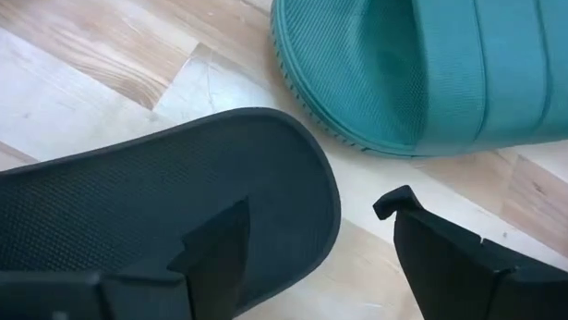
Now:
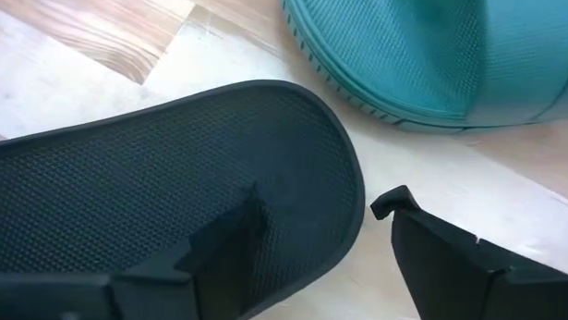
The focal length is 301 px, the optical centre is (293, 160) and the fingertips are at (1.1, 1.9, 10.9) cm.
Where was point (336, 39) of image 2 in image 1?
[319, 84]
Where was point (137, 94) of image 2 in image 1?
[147, 118]
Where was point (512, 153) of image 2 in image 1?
[447, 175]
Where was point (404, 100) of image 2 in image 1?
[369, 133]
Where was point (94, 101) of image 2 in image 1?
[108, 123]
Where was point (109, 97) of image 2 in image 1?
[122, 120]
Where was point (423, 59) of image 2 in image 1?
[384, 102]
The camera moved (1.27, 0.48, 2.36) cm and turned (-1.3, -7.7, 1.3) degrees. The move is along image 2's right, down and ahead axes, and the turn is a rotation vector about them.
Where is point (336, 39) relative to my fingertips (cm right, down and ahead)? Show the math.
Same point in image 1: (319, 84)
Lens distortion: small
Without the rotation = (319, 84) rotated by (1.3, 7.7, -1.3) degrees = (359, 74)
Disparity in y = 74 - 39 = 35 px
Pixels from centre = 74 - 160 = -86 px
Depth = (focal length · move down - pixels from centre · move ahead) / disparity = (301 · 0.48 - (-86) · 2.36) / 35 = (144.48 - (-202.96)) / 35 = 347.44 / 35 = 9.9 cm
Right of the camera = (x - centre x) · depth / focal length = (336 - 293) · 9.9 / 301 = 1.4 cm
Down from the camera = (y - centre y) · depth / focal length = (39 - 160) · 9.9 / 301 = -4.0 cm
From the fingertips = (right, down, depth) - fingertips = (1.4, -4.0, 9.9) - (1.1, 1.9, 10.9) = (0.3, -5.9, -1.0) cm
Would closing now pinch that exact spot? no
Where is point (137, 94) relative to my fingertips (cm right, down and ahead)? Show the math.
Same point in image 1: (147, 118)
Lens distortion: small
Without the rotation = (147, 118) rotated by (1.3, 7.7, -1.3) degrees = (193, 116)
Disparity in x = 193 - 137 = 56 px
Pixels from centre = 193 - 293 = -100 px
Depth = (focal length · move right - pixels from centre · move ahead) / disparity = (301 · 1.27 - (-100) · 2.36) / 56 = (382.27 - (-236)) / 56 = 618.27 / 56 = 11.0 cm
Right of the camera = (x - centre x) · depth / focal length = (137 - 293) · 11.0 / 301 = -5.7 cm
Down from the camera = (y - centre y) · depth / focal length = (94 - 160) · 11.0 / 301 = -2.4 cm
From the fingertips = (right, down, depth) - fingertips = (-5.7, -2.4, 11.0) - (1.1, 1.9, 10.9) = (-6.8, -4.3, 0.1) cm
Would closing now pinch that exact spot? no
